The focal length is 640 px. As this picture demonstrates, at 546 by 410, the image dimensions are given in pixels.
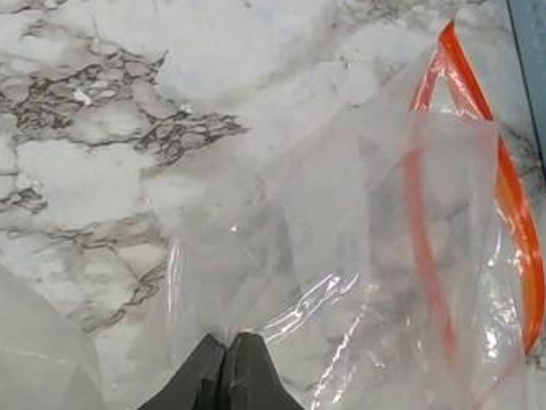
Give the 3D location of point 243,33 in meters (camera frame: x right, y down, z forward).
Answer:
(-0.017, -0.096, 0.376)

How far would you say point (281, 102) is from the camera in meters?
0.376

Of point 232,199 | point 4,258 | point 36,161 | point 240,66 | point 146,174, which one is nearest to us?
point 4,258

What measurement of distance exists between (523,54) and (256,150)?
0.314 meters

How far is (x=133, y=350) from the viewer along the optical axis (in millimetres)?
274

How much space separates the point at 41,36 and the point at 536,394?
15.00 inches

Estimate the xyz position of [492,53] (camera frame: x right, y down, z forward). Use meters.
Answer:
(0.179, -0.122, 0.539)

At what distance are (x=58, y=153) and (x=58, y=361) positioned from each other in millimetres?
91

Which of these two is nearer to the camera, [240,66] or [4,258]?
[4,258]

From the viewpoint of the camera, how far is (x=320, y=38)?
0.414 m

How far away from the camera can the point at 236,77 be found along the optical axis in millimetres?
362

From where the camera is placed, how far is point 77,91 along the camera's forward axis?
0.985 feet

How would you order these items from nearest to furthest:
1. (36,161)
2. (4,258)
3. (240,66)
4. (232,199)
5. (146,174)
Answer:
(4,258) < (36,161) < (146,174) < (232,199) < (240,66)

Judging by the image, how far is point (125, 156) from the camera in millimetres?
304

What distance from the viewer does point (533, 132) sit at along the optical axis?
540mm

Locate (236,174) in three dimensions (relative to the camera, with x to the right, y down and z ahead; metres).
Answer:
(-0.019, -0.015, 0.340)

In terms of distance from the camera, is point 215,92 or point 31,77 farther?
point 215,92

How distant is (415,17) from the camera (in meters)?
0.486

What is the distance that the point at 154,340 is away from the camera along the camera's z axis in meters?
0.284

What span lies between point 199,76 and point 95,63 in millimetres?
58

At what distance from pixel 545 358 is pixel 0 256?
37.5 cm

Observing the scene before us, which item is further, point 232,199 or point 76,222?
point 232,199

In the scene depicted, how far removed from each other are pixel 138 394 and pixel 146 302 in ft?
0.134
